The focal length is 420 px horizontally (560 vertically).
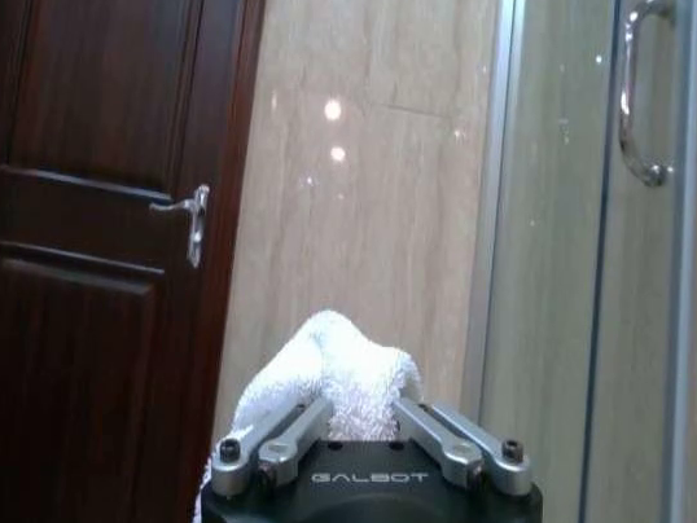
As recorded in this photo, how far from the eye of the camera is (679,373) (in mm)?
439

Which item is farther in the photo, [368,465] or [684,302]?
[684,302]

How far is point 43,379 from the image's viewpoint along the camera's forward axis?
3.226 feet

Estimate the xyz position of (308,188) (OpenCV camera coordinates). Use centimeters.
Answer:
(-8.7, -12.0, 91.6)

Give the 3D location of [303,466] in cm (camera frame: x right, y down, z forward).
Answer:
(-1.4, 4.9, 13.4)

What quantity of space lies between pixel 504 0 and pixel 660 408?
742 mm

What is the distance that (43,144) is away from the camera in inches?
39.92

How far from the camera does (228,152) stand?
90.2 centimetres

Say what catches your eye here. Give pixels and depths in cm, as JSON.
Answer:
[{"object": "towel", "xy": [337, 377], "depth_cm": 17.5}]

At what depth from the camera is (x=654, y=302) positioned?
1.517ft

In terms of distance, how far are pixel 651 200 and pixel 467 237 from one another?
445mm

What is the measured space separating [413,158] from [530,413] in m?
0.466

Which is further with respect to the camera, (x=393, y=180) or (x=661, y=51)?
(x=393, y=180)

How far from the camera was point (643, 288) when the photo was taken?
474mm

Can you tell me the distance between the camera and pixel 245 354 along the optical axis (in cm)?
89.2

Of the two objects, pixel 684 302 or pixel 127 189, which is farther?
pixel 127 189

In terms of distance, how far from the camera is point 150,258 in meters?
1.000

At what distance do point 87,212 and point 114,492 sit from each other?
509 mm
